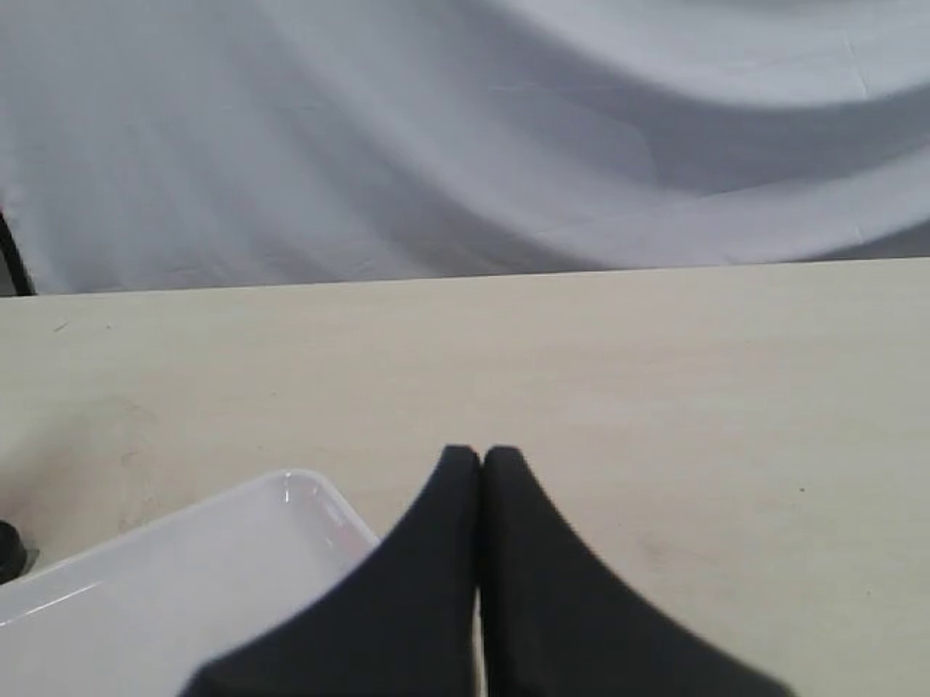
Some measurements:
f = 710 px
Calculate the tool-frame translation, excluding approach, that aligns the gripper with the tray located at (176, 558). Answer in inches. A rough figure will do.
Move 6 in left and 7 in down.
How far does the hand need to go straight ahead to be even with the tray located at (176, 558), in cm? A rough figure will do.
23 cm in the pointing direction.
